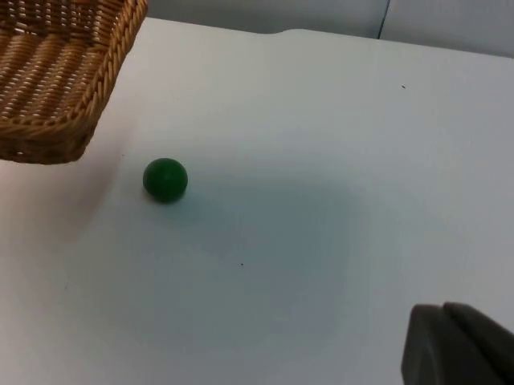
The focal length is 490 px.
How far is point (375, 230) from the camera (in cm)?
49.8
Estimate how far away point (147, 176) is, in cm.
48.3
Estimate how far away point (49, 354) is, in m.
0.393
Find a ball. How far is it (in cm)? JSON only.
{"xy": [165, 179], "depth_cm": 47.9}
